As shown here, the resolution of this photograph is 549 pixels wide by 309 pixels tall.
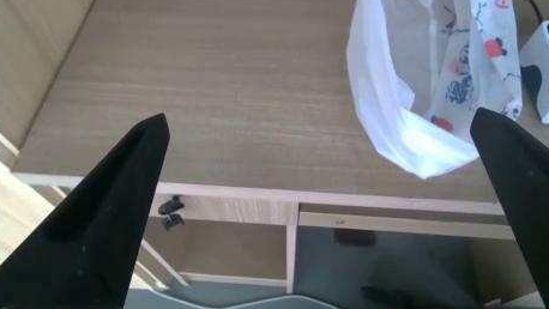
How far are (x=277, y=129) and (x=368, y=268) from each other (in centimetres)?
75.8

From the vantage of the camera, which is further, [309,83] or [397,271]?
[397,271]

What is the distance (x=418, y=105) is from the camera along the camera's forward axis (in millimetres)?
483

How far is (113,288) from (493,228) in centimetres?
53.1

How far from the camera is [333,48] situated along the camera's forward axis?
0.538 m

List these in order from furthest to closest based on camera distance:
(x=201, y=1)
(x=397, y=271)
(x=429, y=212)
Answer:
(x=397, y=271) > (x=201, y=1) > (x=429, y=212)

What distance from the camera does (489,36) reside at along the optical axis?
45.8 cm

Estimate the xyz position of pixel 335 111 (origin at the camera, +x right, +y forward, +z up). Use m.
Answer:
(0.073, 0.482, 0.051)

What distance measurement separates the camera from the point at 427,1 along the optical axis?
572mm

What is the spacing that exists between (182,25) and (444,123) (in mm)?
372

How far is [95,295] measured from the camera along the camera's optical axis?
0.085 metres

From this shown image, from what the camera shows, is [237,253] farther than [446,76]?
Yes

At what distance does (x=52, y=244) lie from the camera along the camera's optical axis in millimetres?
80

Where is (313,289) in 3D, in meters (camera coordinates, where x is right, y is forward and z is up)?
(0.103, 1.072, -0.359)

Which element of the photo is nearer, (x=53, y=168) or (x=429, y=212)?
(x=53, y=168)

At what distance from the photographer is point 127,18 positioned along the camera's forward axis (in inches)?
22.40

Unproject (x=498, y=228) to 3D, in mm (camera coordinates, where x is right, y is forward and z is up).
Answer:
(287, 511, -95)

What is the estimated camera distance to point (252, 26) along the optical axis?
0.559m

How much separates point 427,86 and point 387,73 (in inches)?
5.91

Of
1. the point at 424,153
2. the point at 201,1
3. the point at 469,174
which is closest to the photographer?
the point at 424,153

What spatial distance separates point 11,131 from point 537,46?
0.622m

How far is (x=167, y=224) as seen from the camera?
1.653 feet

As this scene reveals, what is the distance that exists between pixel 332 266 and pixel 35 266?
1.084 m
